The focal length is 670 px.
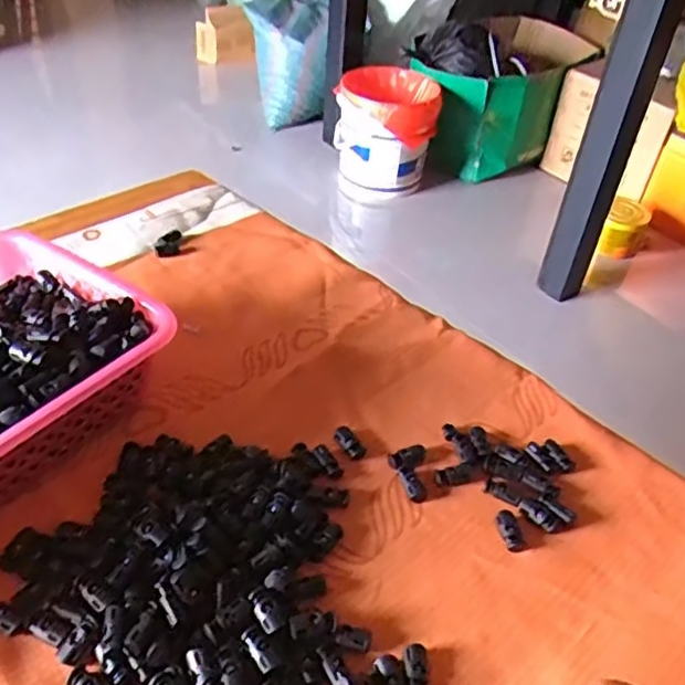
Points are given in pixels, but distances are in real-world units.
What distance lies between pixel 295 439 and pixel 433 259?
1400 mm

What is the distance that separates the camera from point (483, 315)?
1.84 m

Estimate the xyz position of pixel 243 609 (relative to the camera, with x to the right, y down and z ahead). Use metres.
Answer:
(-0.056, 0.150, 0.379)

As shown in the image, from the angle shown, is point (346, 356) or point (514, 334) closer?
point (346, 356)

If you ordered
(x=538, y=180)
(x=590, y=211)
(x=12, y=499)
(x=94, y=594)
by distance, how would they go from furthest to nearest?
(x=538, y=180)
(x=590, y=211)
(x=12, y=499)
(x=94, y=594)

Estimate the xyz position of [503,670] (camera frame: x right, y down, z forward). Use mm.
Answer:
(91, 185, 381)

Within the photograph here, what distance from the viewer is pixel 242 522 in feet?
1.39

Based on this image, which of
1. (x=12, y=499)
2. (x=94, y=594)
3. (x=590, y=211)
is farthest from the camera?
(x=590, y=211)

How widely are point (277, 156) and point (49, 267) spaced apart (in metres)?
1.42

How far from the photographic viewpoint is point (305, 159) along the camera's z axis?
189.2cm

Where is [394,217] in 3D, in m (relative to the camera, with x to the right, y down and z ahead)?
(0.141, -0.336, 1.803)

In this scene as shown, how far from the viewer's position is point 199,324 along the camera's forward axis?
0.59 meters

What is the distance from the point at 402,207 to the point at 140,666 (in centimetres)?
154.7

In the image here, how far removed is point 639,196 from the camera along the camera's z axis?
70.69 inches

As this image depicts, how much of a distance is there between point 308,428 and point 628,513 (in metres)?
0.23

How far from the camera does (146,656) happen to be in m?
0.36

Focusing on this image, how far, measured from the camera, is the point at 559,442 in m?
0.52

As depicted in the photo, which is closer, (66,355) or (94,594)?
(94,594)

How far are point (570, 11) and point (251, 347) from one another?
5.383 ft

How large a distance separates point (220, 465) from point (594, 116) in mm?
1075

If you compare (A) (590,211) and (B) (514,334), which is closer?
(A) (590,211)

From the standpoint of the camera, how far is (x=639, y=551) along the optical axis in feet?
1.47

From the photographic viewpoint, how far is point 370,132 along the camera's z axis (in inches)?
64.51
